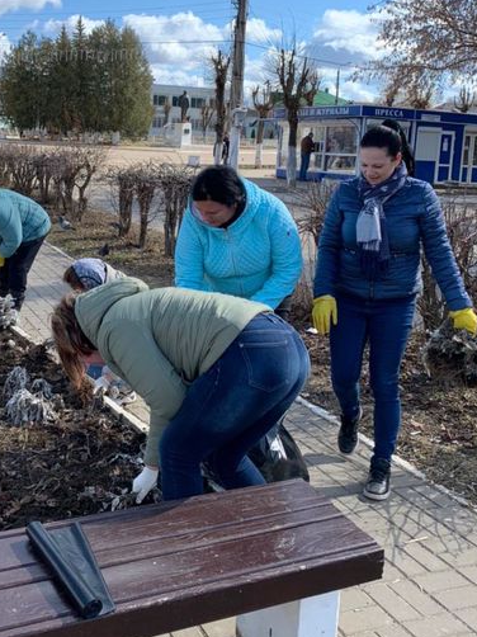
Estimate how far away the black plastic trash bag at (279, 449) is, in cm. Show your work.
Endpoints: (273, 427), (308, 481)
True size ~ 25.2 cm
Size in the image = sqrt((308 - 273)**2 + (481 - 427)**2) = 64 px
Focal length ~ 750 px
Depth = focal length * true size / size in the image = 750 * 25.2 / 64 = 295.3 cm
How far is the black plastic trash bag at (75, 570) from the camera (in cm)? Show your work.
Endpoints: (40, 523), (86, 619)
True size ~ 26.4 cm
Size in the image = sqrt((86 - 40)**2 + (619 - 523)**2) = 106 px
Depth = focal length * true size / size in the image = 750 * 26.4 / 106 = 186.8 cm
